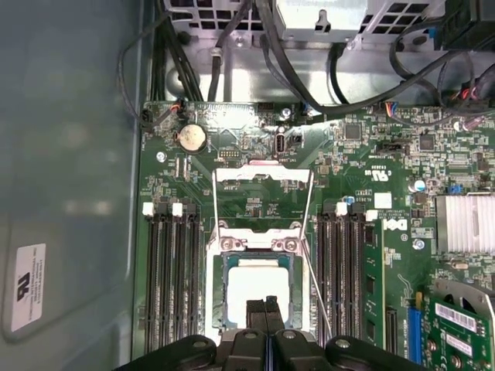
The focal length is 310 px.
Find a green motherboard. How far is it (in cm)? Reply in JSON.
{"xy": [250, 185], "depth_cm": 23.2}
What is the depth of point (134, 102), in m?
0.224
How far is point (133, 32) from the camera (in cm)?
22.0
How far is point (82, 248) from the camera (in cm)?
15.5
